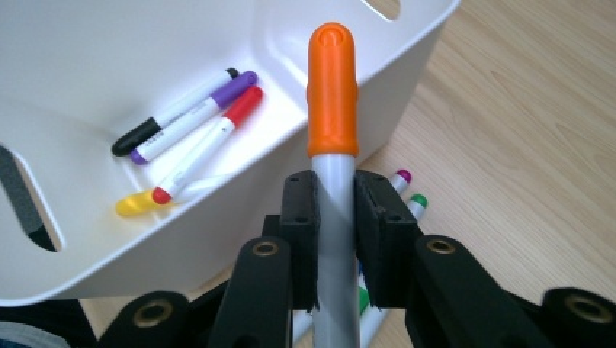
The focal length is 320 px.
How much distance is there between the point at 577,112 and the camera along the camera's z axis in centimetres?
28.5

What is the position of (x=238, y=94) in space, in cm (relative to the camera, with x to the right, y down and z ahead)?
(-6.3, -7.3, 29.1)

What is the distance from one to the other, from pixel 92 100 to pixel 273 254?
0.26 m

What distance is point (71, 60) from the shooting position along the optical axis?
8.73 inches

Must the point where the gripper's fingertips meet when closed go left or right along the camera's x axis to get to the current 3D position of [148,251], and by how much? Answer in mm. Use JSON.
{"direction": "left", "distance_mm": 73}

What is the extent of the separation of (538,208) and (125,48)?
35.1 cm

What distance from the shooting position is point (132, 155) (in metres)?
0.27

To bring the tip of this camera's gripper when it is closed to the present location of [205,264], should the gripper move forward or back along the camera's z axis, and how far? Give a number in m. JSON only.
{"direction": "forward", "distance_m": 0.088}

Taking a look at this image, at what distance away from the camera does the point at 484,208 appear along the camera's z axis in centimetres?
25.9

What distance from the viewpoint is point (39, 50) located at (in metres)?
0.21

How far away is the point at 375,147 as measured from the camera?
25.5 cm

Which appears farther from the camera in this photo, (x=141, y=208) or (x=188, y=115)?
(x=188, y=115)

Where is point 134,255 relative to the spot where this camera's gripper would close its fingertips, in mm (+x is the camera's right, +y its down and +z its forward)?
(-77, 25, 10)

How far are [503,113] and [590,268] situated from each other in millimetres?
142

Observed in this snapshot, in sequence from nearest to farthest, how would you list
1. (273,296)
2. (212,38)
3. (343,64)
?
1. (273,296)
2. (343,64)
3. (212,38)

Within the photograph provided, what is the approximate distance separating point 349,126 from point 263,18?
0.796 feet

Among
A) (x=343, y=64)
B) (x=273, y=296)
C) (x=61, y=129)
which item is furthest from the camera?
(x=61, y=129)

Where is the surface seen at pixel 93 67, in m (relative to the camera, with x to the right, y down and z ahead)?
(-0.160, -0.080, 0.234)

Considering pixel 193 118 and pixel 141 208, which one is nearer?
pixel 141 208

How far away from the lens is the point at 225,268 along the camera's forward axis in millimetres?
251

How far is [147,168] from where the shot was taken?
28.0 centimetres

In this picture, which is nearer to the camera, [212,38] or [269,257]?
[269,257]

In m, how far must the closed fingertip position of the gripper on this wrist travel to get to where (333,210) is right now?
0.02

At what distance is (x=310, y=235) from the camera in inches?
2.85

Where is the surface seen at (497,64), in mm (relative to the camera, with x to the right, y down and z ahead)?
(186, -108, 308)

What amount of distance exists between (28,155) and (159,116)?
0.10m

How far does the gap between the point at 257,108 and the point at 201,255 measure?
6.36 inches
